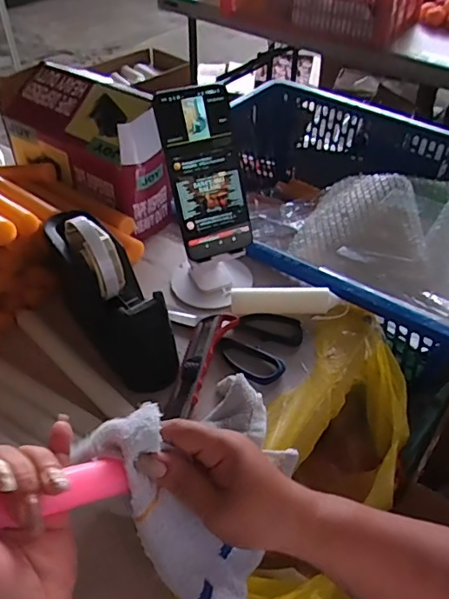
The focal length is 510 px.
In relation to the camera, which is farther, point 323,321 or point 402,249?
point 402,249

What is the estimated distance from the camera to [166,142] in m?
0.505

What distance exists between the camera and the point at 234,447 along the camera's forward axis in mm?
319

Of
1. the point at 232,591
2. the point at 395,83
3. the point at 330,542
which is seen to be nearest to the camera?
the point at 330,542

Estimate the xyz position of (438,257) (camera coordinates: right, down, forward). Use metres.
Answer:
(0.288, -0.055, 0.671)

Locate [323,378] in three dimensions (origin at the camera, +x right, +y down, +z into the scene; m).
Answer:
(0.100, 0.080, 0.501)

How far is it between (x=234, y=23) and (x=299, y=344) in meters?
1.172

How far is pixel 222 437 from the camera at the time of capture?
12.62 inches

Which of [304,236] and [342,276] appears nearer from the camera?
[342,276]

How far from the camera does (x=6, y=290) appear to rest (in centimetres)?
55.2

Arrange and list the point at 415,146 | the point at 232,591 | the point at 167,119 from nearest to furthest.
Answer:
the point at 232,591 < the point at 167,119 < the point at 415,146

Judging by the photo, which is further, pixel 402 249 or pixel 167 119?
pixel 402 249

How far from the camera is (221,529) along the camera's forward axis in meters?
0.309

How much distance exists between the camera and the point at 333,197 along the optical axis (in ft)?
2.651

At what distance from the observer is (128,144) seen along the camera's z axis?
0.574 metres

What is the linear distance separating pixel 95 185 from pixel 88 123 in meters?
0.073

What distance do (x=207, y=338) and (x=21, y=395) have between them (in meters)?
0.185

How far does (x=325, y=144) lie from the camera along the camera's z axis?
38.28 inches

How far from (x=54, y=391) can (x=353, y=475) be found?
0.326m

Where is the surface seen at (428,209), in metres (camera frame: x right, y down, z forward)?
(0.298, -0.130, 0.733)

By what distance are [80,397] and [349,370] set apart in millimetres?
271

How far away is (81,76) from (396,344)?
517 millimetres

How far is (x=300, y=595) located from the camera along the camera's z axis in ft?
1.373
